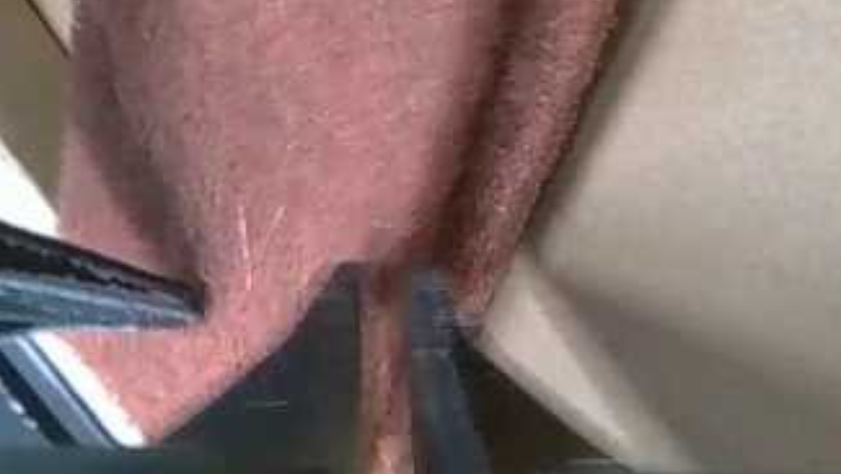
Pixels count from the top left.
the box @ column 831, row 242 fingertip range - 62 mm
